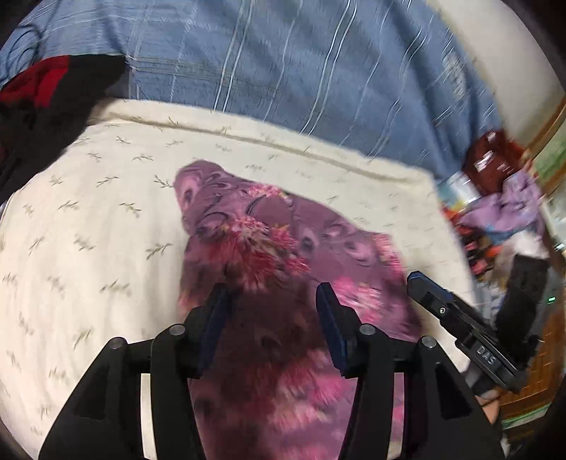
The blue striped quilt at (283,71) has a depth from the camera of 269 millimeters.
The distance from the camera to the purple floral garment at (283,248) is 215 millimeters.
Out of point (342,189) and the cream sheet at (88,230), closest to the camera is the cream sheet at (88,230).
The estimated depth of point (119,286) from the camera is 144 millimeters.
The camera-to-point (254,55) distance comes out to 243 millimeters.
